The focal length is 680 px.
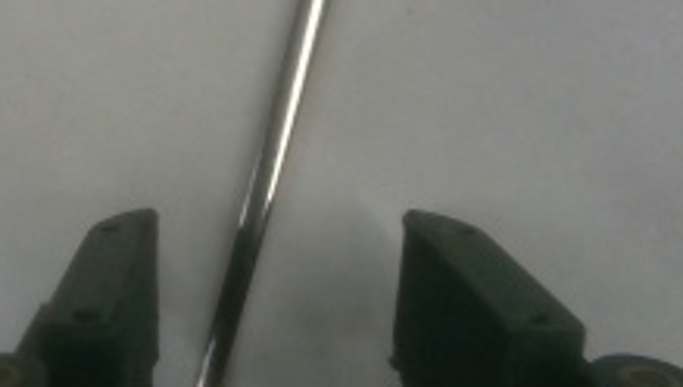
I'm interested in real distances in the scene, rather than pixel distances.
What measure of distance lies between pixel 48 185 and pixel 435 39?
7.1 centimetres

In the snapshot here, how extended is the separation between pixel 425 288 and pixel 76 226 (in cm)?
6.1

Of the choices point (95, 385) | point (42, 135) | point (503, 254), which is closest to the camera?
point (95, 385)

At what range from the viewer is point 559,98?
12.6 cm

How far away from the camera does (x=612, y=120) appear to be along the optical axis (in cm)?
12.8

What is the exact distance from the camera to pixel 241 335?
4.65 inches

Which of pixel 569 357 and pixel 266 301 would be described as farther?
pixel 266 301

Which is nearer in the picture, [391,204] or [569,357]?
[569,357]

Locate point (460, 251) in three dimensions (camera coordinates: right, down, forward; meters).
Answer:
(0.014, 0.007, 0.087)

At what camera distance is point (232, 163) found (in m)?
0.117

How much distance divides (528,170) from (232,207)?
0.052 meters

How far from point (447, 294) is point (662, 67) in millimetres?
69

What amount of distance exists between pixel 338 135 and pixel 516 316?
2.12 inches

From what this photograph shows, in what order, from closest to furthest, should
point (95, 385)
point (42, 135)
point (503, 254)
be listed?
1. point (95, 385)
2. point (503, 254)
3. point (42, 135)

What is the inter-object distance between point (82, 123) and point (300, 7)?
0.139 ft

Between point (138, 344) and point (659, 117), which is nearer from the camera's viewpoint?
point (138, 344)

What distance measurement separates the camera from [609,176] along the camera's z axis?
5.05 inches

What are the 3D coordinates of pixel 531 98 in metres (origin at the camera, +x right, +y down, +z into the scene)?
(0.032, -0.016, 0.125)

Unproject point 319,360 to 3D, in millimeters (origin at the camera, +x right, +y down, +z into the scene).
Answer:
(-4, 30, 121)

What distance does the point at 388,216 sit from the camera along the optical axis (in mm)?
122

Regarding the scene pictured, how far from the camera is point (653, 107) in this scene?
0.129 m

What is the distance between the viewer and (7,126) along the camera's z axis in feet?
0.359

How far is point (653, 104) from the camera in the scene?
12.9 cm
